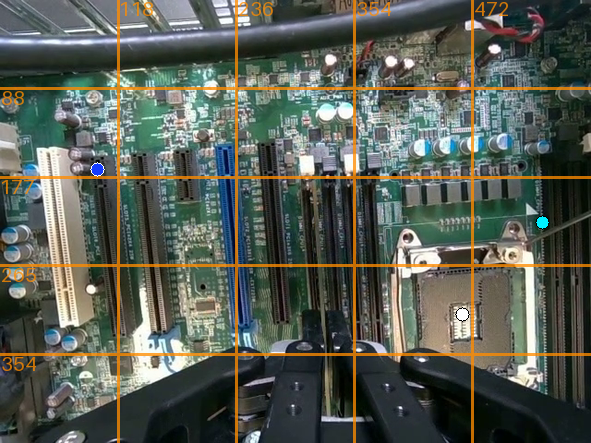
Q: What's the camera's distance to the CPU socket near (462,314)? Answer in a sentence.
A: In camera coordinates, the CPU socket near (462,314) has a depth of 0.190 meters.
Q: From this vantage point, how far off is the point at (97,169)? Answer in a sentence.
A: By my estimate, the point at (97,169) is 0.176 meters from the camera.
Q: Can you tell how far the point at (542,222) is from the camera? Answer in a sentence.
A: The depth of the point at (542,222) is 0.189 meters.
